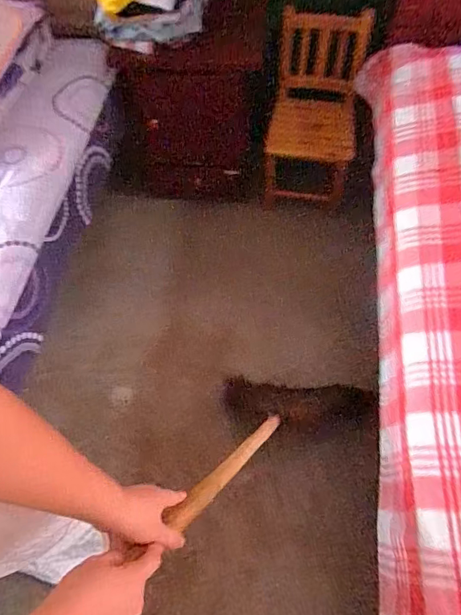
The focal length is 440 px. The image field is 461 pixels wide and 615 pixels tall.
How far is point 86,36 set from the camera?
1.27 meters

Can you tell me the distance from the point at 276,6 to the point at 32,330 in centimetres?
108.5

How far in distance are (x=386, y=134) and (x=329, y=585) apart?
1.16m

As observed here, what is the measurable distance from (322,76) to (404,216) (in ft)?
2.40

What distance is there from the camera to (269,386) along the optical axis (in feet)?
4.13

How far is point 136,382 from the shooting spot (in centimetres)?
133.6

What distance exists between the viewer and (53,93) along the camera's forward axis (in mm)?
1190

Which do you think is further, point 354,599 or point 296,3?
point 296,3

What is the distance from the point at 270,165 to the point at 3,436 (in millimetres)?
1285

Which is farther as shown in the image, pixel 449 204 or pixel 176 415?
pixel 176 415

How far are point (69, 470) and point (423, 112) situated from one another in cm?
114.7

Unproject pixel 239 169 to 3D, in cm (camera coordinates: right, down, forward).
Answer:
(2.9, -47.1, 150.2)

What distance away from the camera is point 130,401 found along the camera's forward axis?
4.285 feet

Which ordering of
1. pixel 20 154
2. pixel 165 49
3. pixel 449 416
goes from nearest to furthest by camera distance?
pixel 449 416 → pixel 20 154 → pixel 165 49

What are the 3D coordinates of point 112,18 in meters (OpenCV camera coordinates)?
(-0.307, -0.752, 1.151)

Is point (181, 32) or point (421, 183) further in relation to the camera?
point (181, 32)

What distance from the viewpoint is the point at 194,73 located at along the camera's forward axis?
1274 mm

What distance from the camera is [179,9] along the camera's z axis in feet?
3.67

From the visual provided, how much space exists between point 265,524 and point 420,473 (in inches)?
20.84

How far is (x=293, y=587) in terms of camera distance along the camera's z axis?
1054 mm

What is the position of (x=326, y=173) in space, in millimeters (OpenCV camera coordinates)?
(315, -437, 1436)

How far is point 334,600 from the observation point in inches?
40.14

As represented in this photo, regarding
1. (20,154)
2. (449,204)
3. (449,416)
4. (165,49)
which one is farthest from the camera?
(165,49)
